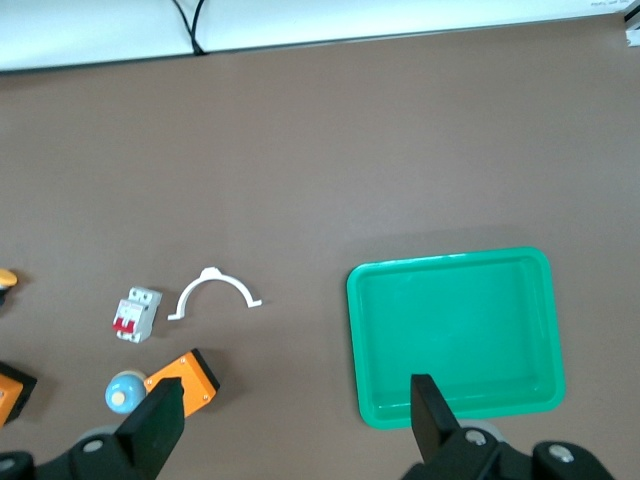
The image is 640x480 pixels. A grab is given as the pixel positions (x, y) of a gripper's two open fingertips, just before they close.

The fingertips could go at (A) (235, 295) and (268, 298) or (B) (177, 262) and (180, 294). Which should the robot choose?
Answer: A

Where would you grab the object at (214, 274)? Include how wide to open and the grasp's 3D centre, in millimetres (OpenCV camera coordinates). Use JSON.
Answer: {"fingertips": [[209, 262], [213, 284]], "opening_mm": 37, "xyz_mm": [-183, 53, 638]}

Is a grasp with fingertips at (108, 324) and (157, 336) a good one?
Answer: Yes

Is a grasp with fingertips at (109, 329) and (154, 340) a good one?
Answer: Yes

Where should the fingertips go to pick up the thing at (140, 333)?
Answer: [[113, 308], [158, 321]]

